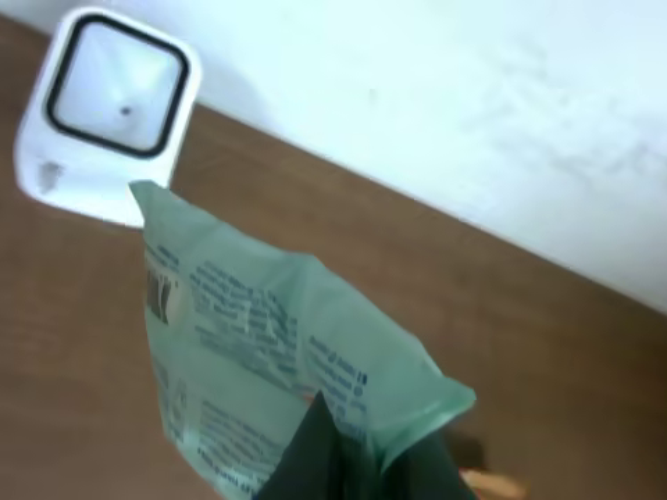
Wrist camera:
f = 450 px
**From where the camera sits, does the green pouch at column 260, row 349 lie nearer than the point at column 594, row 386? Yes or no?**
Yes.

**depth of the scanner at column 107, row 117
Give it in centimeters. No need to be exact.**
About 31 centimeters.

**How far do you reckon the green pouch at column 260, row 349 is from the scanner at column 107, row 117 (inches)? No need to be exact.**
Close to 11 inches.

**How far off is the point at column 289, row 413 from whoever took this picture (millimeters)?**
Somewhere near 103 millimeters.

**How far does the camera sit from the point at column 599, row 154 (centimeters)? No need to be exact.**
About 39 centimeters.

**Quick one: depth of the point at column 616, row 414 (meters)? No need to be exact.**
0.51 meters, roughly.

